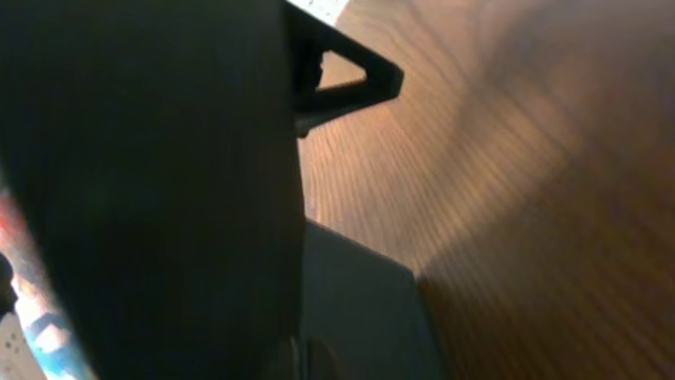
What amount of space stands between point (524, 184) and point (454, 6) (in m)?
0.23

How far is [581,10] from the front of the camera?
10.52 inches

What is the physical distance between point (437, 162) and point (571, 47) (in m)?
0.11

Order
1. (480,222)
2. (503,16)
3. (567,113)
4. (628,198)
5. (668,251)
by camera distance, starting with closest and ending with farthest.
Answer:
1. (668,251)
2. (628,198)
3. (567,113)
4. (480,222)
5. (503,16)

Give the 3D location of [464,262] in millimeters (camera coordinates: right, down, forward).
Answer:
(69, 40, 258)

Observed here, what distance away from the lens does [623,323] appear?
0.17 metres

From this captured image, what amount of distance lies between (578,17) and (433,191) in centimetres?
12.7

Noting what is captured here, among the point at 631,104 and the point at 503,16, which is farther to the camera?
the point at 503,16

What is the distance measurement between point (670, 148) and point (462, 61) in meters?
0.20

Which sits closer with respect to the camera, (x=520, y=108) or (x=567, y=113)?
(x=567, y=113)

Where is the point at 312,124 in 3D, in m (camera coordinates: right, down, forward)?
(-0.014, -0.035, 0.251)

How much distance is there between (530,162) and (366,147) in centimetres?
22.3

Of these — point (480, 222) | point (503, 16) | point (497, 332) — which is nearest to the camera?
point (497, 332)

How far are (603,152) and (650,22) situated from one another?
0.215ft

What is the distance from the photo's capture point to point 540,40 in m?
0.29

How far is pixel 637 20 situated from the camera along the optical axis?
0.753 feet

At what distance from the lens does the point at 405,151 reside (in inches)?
15.01

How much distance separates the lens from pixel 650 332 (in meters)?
0.16

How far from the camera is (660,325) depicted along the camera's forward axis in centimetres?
16.1

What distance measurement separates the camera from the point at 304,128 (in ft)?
0.84

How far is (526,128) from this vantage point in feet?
0.87

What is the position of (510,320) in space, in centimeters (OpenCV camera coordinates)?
(7.7, 5.9, 21.4)
